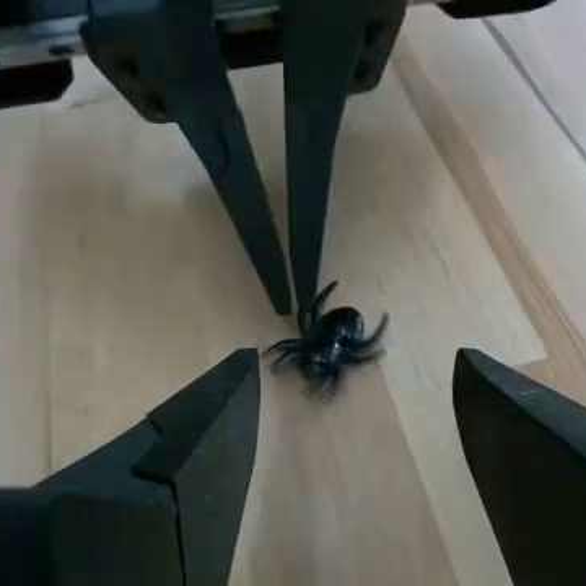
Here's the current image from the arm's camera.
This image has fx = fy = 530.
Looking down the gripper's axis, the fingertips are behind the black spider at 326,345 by 3 cm.
